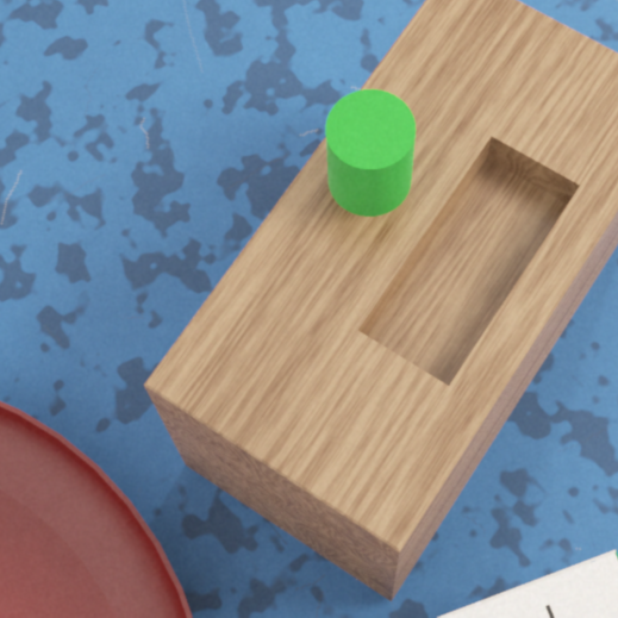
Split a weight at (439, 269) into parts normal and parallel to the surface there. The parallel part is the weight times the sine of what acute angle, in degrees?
0
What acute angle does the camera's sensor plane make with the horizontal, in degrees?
20
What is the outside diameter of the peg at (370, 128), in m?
0.02
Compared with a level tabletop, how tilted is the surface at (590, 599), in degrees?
0
